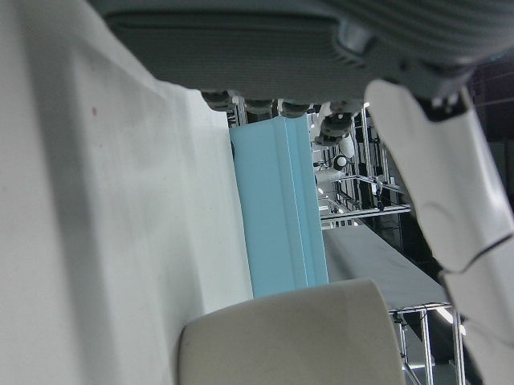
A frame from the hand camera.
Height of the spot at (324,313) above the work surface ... 7.8 cm
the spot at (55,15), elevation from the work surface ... 0.0 cm
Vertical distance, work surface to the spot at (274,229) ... 4.7 cm
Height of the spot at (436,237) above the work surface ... 9.8 cm
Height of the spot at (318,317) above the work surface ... 7.4 cm
